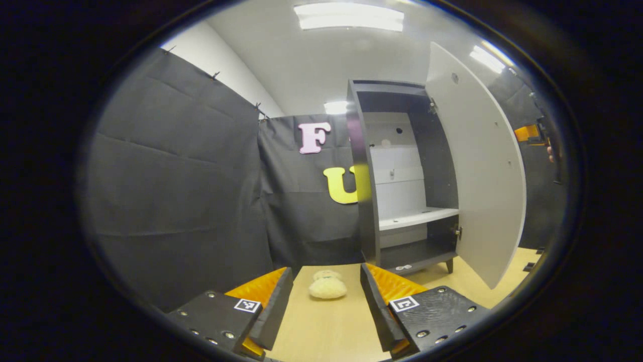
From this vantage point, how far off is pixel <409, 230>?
~68.7 centimetres.
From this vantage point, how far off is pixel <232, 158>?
~93.0 centimetres.
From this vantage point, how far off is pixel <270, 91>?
~233.0 centimetres.
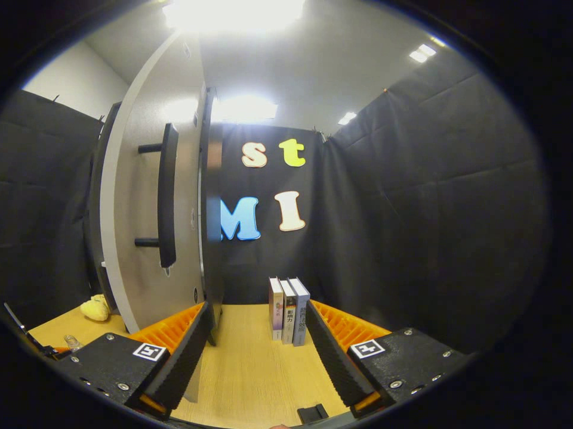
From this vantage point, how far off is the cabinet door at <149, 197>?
~16.0 centimetres.
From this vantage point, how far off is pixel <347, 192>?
~111.7 centimetres.
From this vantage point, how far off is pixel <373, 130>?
~84.9 centimetres.
